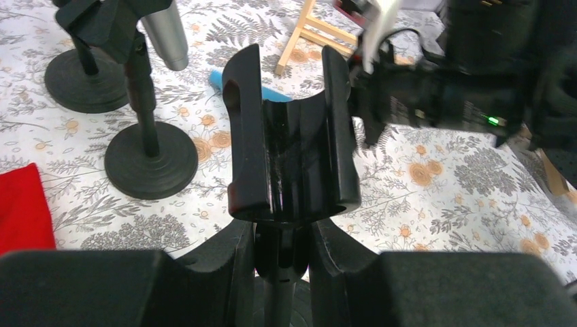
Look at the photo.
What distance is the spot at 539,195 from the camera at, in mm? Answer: Approximately 559 mm.
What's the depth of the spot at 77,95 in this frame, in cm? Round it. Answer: About 38 cm from the camera.
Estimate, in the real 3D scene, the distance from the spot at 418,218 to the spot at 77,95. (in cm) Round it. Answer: approx 51 cm
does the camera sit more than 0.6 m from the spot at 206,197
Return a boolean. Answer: False
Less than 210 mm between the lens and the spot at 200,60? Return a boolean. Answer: False
